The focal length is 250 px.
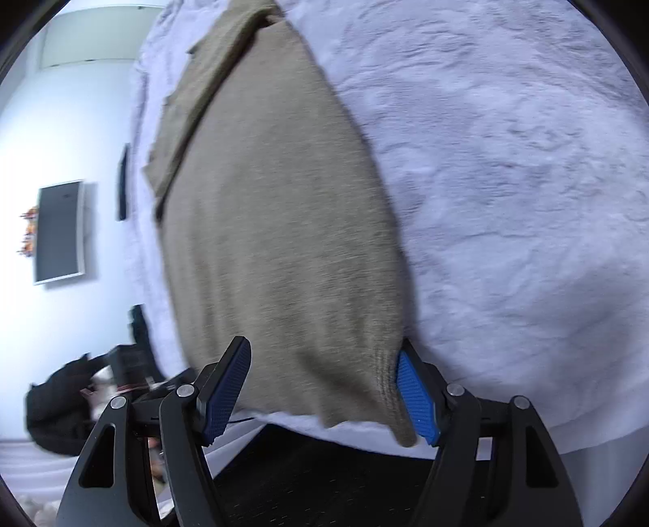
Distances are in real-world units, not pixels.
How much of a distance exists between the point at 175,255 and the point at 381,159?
1.027ft

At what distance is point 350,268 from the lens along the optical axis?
0.360 feet

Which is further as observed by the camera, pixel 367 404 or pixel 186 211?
pixel 186 211

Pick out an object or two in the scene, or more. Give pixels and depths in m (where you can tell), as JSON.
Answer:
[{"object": "wall screen", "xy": [58, 231]}, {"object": "sweater", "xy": [276, 227], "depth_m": 0.144}, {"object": "blanket", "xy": [507, 203], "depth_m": 0.064}]

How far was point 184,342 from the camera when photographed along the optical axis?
323mm

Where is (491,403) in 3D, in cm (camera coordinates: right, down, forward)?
(6.2, 4.6, 6.4)

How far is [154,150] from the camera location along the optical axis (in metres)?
0.38

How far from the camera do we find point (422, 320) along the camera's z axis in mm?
97

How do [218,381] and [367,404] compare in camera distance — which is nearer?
[218,381]

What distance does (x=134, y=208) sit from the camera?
24.48 inches

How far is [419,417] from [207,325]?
0.23 meters

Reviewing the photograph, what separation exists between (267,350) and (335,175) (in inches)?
4.62

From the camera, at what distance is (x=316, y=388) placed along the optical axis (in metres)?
0.14

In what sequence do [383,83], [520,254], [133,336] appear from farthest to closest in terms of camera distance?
1. [133,336]
2. [383,83]
3. [520,254]

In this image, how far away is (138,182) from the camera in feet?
1.82

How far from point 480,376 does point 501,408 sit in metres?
0.02

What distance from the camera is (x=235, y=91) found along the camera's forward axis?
0.18m

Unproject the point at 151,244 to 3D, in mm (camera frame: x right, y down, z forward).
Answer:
(-382, -71, 476)
